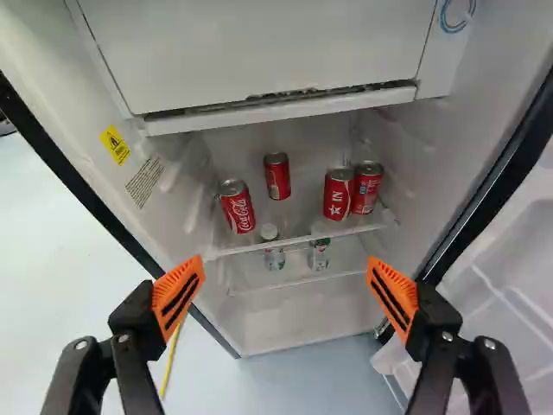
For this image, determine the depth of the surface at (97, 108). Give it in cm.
around 18.6 cm
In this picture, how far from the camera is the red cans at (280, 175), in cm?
around 45.7 cm
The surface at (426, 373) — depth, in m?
around 0.087 m
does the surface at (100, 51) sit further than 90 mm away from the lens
yep
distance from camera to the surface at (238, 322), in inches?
around 22.7 in
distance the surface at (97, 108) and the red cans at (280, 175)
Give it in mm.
around 317 mm
